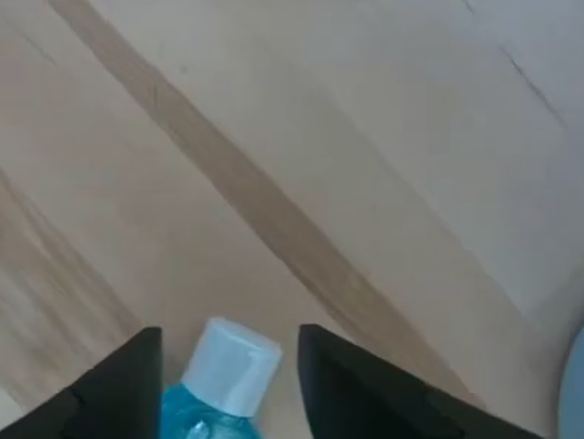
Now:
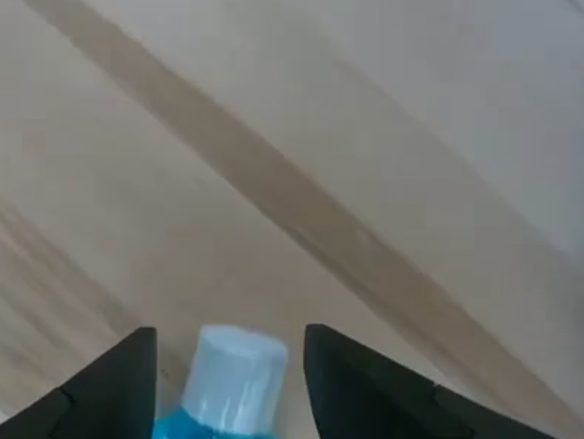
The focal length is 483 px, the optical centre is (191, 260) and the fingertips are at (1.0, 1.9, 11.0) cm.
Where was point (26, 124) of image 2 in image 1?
[65, 143]
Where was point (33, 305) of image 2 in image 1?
[53, 305]
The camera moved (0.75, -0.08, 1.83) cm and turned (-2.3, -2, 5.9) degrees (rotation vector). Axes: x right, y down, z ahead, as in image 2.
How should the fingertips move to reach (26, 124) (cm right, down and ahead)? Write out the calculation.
In image 1: (65, 143)
Lens distortion: small
With the camera's turn undone = (65, 143) rotated by (2.3, 2, -5.9) degrees = (69, 136)
Parallax in x = 69 − 26 = 43 px
Pixels from centre = 69 − 191 = -122 px
Depth = (focal length × move right − pixels from centre × move ahead) / parallax = (483 × 0.75 − (-122) × 1.83) / 43 = (362.25 − (-223.26)) / 43 = 585.51 / 43 = 13.6 cm
Right of the camera = (x − centre x) × depth / focal length = (26 − 191) × 13.6 / 483 = -4.6 cm
Down from the camera = (y − centre y) × depth / focal length = (124 − 260) × 13.6 / 483 = -3.8 cm
From the fingertips = (right, down, depth) − fingertips = (-4.6, -3.8, 13.6) − (1.0, 1.9, 11.0) = (-5.6, -5.7, 2.6) cm
Would closing now pinch that exact spot? no
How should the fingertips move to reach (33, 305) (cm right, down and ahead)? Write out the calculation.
In image 1: (53, 305)
Lens distortion: small
With the camera's turn undone = (53, 305) rotated by (2.3, 2, -5.9) degrees = (76, 298)
Parallax in x = 76 − 33 = 43 px
Pixels from centre = 76 − 191 = -115 px
Depth = (focal length × move right − pixels from centre × move ahead) / parallax = (483 × 0.75 − (-115) × 1.83) / 43 = (362.25 − (-210.45)) / 43 = 572.7 / 43 = 13.3 cm
Right of the camera = (x − centre x) × depth / focal length = (33 − 191) × 13.3 / 483 = -4.4 cm
Down from the camera = (y − centre y) × depth / focal length = (305 − 260) × 13.3 / 483 = 1.2 cm
From the fingertips = (right, down, depth) − fingertips = (-4.4, 1.2, 13.3) − (1.0, 1.9, 11.0) = (-5.4, -0.7, 2.3) cm
Would closing now pinch that exact spot? no
